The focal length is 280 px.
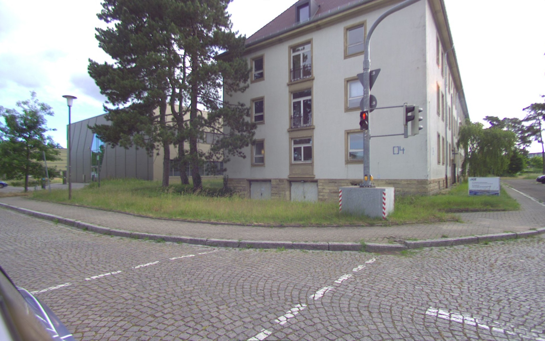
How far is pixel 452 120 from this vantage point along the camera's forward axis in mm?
30460

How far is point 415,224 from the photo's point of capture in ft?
26.5

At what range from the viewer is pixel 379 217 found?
835 centimetres

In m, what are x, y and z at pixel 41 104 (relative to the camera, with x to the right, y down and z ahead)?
(-19.04, -5.25, 23.78)

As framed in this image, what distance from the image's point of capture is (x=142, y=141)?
16769mm

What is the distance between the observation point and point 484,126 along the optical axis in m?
31.1

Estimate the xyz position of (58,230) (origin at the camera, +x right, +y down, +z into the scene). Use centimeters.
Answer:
(-627, 176, 846)

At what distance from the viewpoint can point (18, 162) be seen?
801 inches

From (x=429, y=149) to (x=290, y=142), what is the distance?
9.38 meters

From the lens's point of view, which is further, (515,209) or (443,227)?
(515,209)

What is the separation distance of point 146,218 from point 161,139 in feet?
27.7

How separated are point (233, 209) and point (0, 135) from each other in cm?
2174

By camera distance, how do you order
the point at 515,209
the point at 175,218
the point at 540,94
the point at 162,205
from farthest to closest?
the point at 540,94
the point at 515,209
the point at 162,205
the point at 175,218

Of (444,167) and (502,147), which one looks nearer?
(444,167)

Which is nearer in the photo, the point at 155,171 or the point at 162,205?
the point at 162,205

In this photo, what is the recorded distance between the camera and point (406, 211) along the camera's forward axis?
9360 millimetres

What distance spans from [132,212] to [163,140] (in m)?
7.17

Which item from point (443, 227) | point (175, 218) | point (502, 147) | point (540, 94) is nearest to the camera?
point (443, 227)

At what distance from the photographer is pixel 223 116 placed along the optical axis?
18.3m

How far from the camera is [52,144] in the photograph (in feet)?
78.9

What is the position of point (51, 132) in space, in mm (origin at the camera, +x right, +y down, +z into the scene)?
(-18003, -2984, 23477)

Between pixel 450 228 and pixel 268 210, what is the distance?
5633 millimetres

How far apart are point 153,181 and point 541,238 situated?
103 ft
